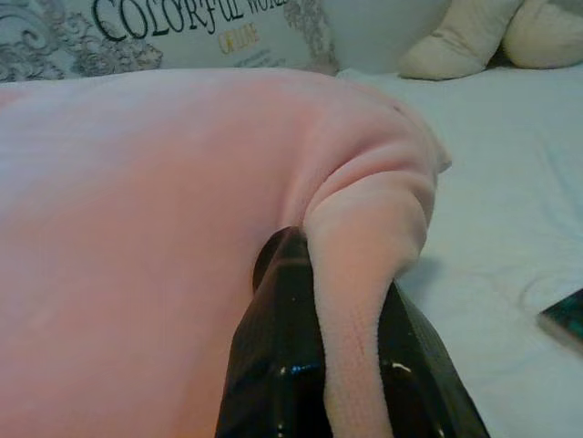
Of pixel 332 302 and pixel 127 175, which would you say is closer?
pixel 332 302

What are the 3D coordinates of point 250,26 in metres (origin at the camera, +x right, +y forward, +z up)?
(-0.097, 0.848, 0.441)

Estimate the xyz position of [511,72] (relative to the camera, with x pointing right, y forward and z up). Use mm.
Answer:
(568, 946, 374)

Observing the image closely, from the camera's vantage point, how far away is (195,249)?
0.10 m

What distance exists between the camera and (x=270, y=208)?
10.9 cm

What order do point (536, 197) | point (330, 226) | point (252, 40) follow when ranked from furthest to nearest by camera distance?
point (252, 40)
point (536, 197)
point (330, 226)

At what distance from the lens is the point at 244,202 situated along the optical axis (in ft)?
0.35

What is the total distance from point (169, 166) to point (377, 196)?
60 millimetres

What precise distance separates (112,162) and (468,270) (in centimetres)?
36.5

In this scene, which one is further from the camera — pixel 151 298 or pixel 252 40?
pixel 252 40

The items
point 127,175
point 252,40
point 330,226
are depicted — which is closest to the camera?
point 330,226

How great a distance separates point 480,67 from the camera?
39.70 inches

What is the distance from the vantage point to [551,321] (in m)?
0.31

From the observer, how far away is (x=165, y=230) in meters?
0.10

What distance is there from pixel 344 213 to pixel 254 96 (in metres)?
0.07

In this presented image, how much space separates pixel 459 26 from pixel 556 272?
0.88 meters

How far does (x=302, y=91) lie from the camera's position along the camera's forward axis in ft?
0.43

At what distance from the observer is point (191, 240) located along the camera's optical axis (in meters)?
0.10

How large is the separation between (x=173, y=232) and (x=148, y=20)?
0.62 m

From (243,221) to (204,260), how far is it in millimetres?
16

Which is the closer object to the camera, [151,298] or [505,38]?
[151,298]

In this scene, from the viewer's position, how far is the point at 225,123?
118 millimetres

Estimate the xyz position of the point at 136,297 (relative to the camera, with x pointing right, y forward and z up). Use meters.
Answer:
(-0.037, 0.087, -0.019)
